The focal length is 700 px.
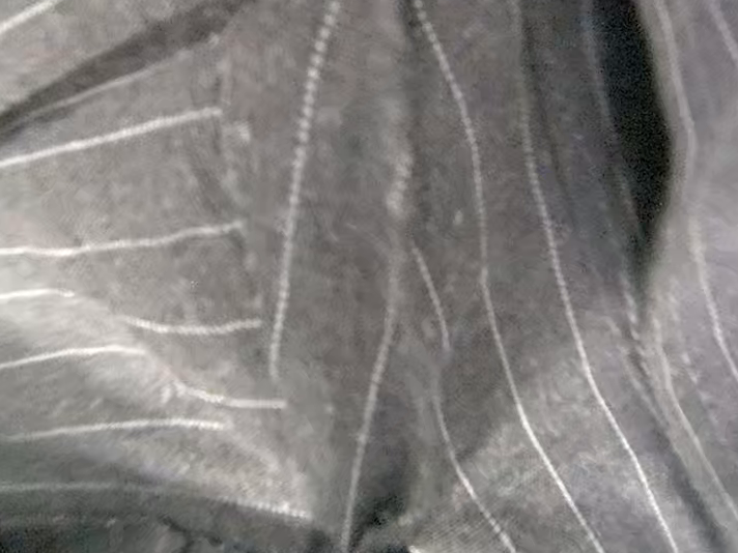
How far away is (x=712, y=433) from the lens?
119 millimetres

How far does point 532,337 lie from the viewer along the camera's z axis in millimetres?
111

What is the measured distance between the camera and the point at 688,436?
0.118 m

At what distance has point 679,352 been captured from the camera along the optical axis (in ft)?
0.374

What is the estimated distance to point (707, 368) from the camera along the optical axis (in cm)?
11.6

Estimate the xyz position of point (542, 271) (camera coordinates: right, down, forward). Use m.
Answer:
(0.026, -0.001, 0.108)

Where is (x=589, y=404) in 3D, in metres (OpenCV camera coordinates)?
(0.034, 0.017, 0.115)

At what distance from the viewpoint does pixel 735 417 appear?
0.390 feet

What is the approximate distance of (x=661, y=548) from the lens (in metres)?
0.123

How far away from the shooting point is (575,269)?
108mm

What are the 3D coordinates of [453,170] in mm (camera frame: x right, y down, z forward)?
(12, -15, 100)

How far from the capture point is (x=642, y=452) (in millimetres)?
118
